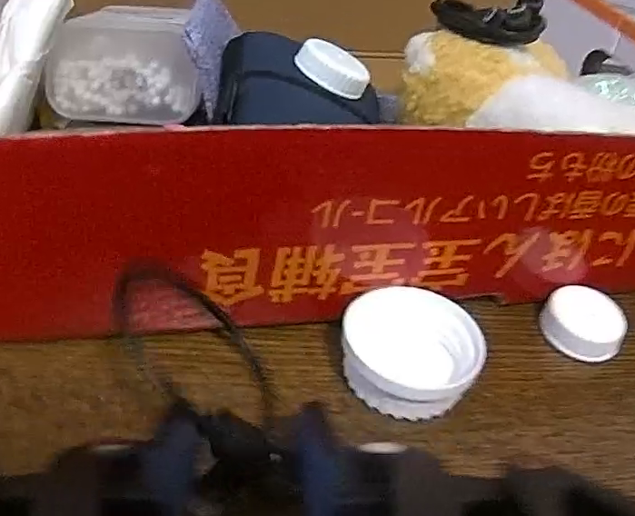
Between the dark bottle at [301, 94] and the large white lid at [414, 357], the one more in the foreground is the large white lid.
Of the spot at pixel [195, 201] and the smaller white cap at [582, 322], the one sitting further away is the smaller white cap at [582, 322].
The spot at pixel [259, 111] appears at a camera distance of 22.1 cm.
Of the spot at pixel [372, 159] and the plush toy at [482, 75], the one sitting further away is the plush toy at [482, 75].
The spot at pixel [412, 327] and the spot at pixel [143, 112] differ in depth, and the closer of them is the spot at pixel [412, 327].
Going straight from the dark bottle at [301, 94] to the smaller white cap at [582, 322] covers 12.7 cm.
